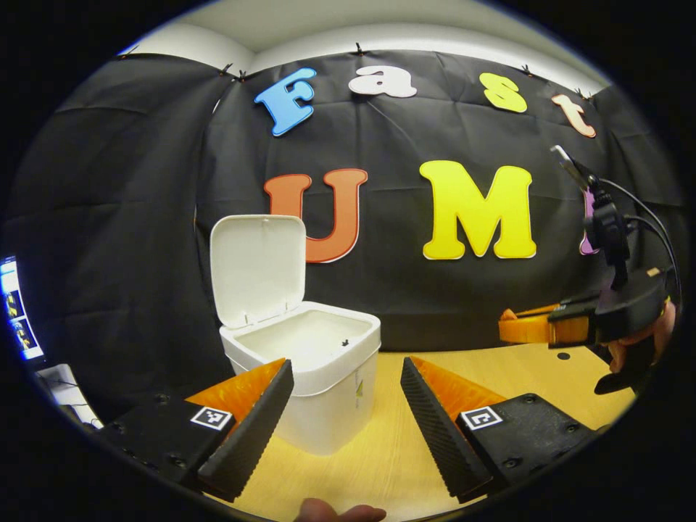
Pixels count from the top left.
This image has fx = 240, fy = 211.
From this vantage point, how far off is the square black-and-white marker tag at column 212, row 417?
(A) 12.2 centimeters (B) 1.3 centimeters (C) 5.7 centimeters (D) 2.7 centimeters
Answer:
C
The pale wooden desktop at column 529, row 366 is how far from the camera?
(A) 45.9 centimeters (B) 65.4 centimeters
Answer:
A
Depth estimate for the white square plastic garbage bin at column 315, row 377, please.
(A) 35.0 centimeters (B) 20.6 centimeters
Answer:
B
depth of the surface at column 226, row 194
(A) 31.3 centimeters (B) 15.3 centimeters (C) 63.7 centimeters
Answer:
C
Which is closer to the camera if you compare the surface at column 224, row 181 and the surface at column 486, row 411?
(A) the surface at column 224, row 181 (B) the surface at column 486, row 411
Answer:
B
